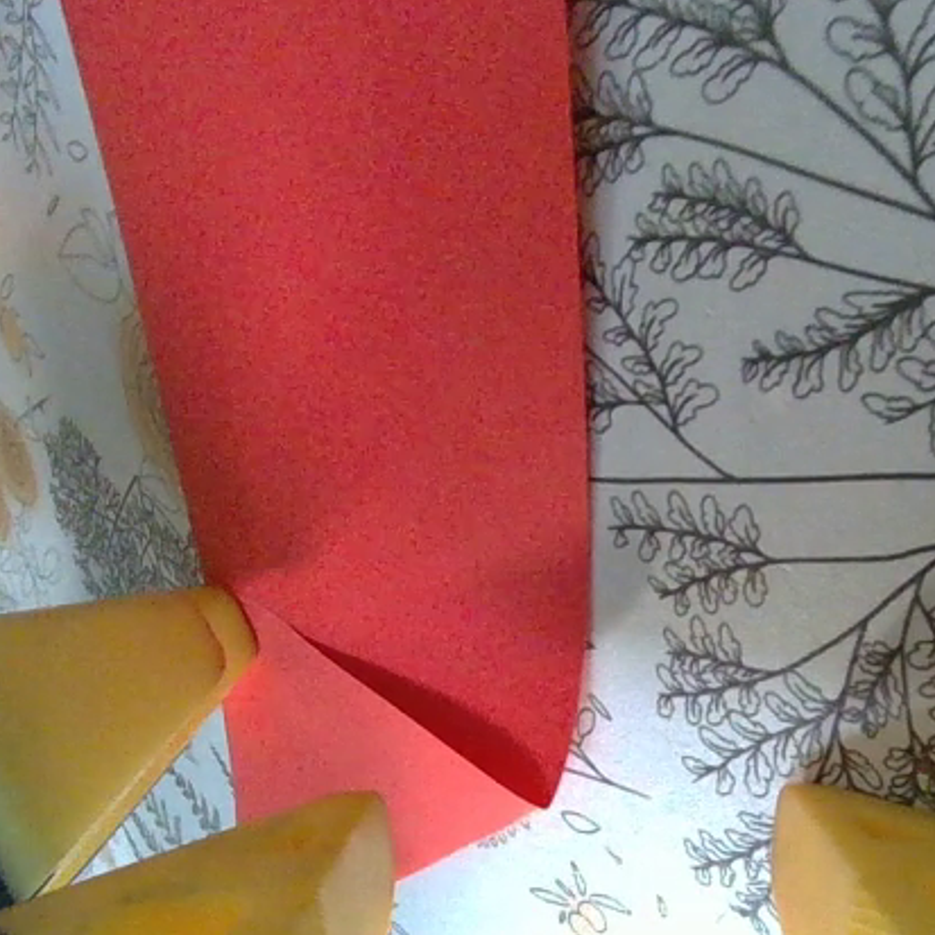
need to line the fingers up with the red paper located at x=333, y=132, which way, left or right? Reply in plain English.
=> For the red paper located at x=333, y=132, it's left.
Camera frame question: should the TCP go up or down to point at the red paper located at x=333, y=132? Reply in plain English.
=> Up, toward the red paper located at x=333, y=132.
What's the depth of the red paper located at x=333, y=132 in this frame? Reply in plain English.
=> It's roughly 10.2 centimeters from the lens.
